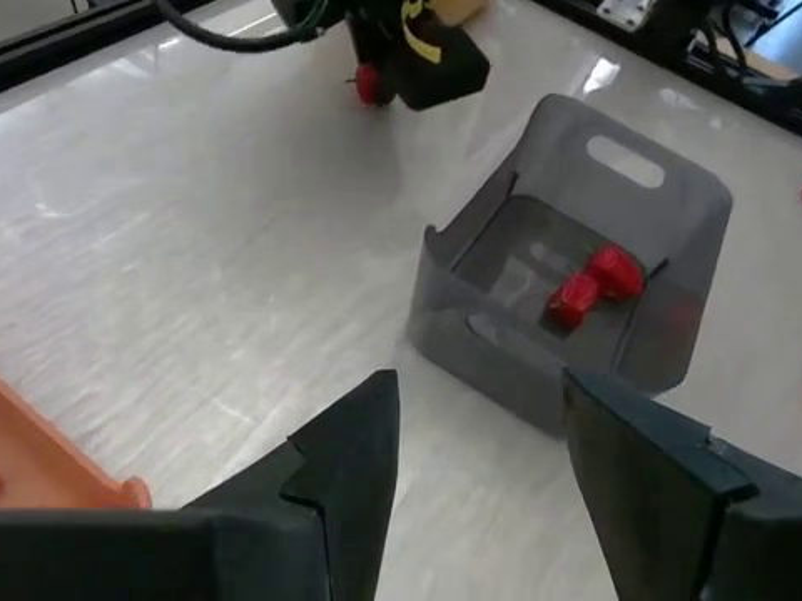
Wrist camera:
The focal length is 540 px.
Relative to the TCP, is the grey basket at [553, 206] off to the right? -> Yes.
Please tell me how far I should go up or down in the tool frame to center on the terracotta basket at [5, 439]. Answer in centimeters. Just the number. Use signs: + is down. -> 7.6
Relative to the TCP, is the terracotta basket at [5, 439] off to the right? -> No.
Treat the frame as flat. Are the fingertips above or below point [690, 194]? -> Below.
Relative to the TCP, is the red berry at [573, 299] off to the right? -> Yes.
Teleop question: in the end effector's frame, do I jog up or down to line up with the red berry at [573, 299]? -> down
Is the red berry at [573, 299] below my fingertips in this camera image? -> No.
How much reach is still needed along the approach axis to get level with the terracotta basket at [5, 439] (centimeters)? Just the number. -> 9.8
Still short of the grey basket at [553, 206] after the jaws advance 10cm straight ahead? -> Yes.
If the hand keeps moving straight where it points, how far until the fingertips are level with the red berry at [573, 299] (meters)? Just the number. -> 0.225
